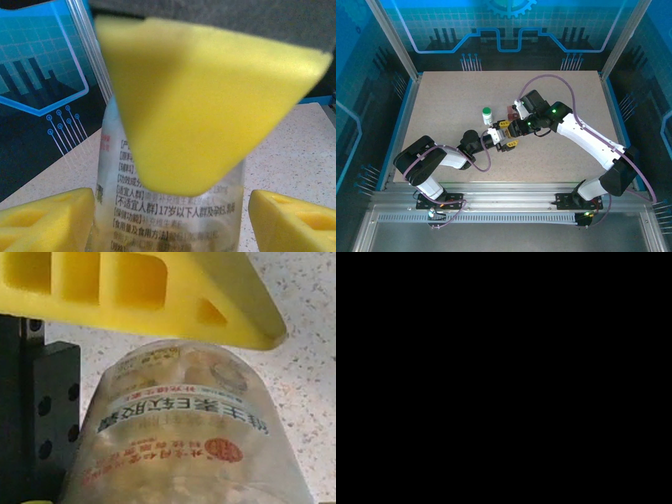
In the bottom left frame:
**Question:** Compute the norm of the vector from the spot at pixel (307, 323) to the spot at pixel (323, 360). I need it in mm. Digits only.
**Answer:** 23

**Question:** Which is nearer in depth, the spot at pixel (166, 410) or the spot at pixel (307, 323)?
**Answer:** spot at pixel (166, 410)

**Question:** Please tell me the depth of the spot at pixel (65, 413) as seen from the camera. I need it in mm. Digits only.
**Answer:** 166

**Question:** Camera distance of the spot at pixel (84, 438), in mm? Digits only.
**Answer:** 98

